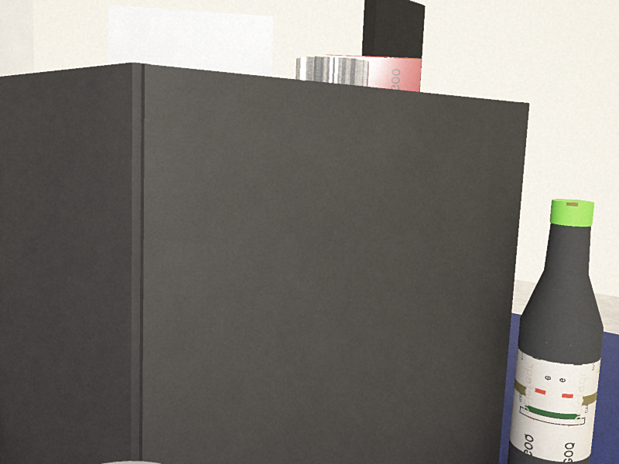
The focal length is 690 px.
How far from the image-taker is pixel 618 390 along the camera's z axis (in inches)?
30.61

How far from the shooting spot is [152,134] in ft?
1.090

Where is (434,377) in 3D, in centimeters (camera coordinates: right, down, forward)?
(9.1, 10.5, 50.1)

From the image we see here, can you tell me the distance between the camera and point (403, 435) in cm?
48.8

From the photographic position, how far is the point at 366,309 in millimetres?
445

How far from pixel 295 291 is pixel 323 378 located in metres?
0.064

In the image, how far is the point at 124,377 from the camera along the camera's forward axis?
0.353 m

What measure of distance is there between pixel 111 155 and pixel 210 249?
0.069 meters

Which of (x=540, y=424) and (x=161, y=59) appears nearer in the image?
(x=161, y=59)

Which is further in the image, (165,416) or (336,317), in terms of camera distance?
(336,317)

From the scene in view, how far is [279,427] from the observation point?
1.349 feet

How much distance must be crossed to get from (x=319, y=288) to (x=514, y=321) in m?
0.713

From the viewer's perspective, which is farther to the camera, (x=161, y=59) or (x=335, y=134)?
(x=161, y=59)

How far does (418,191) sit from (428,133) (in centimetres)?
3.9

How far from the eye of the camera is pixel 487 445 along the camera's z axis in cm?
55.9

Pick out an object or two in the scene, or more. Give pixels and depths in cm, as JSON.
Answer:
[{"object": "box", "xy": [191, 39], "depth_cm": 45.9}, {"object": "gear", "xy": [333, 69], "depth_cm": 44.4}, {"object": "bottle", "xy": [559, 349], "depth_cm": 50.0}]

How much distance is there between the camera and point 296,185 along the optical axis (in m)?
0.394

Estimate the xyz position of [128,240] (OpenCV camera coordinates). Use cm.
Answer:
(-8.9, 0.4, 33.9)
